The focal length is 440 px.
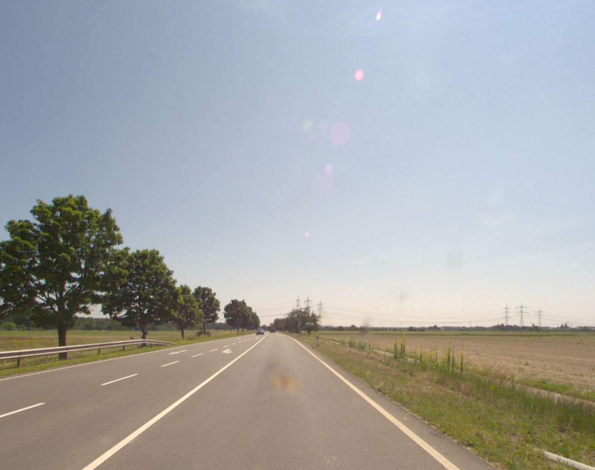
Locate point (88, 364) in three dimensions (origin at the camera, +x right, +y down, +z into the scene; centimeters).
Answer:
(-947, 569, 1870)

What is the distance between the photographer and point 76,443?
209 inches

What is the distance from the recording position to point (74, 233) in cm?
2446

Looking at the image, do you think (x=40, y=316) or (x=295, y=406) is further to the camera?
(x=40, y=316)

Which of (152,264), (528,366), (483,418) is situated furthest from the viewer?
(152,264)

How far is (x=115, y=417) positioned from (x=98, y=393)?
3.11m

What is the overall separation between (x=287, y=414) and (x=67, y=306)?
1940cm

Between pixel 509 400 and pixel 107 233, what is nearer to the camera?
pixel 509 400

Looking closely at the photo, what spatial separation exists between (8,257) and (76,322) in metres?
5.34

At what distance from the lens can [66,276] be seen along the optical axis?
74.3 ft

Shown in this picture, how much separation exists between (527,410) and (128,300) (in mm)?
36490

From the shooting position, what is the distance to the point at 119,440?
5393 mm

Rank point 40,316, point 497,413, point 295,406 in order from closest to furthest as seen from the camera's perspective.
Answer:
point 497,413 < point 295,406 < point 40,316

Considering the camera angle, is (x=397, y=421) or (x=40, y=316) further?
(x=40, y=316)

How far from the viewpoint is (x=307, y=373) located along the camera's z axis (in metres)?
13.9

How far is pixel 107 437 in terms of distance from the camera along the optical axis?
18.6ft

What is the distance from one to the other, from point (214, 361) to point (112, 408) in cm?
1181

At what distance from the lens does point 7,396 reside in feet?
31.9

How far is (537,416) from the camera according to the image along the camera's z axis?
23.1ft

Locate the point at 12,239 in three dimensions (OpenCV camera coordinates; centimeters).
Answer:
(-1502, 28, 2287)

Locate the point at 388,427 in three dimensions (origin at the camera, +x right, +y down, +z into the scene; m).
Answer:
(1.34, 2.79, 6.16)

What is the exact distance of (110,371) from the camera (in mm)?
15477

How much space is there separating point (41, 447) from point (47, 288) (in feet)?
71.8
